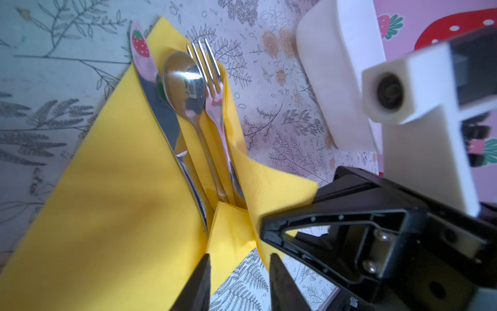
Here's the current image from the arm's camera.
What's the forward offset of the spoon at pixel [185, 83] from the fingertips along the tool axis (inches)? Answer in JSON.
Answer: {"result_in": 3.6}
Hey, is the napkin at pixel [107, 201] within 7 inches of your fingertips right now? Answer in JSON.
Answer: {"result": true}
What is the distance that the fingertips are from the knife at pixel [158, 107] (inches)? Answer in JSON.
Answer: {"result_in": 4.5}
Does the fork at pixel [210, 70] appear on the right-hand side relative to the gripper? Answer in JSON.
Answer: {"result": false}
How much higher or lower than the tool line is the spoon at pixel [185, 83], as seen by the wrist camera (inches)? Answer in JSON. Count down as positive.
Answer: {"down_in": -3.1}
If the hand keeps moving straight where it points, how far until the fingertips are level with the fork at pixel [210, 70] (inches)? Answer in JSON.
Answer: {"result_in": 4.7}
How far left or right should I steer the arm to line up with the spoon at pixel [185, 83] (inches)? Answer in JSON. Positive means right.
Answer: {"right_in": -1.7}
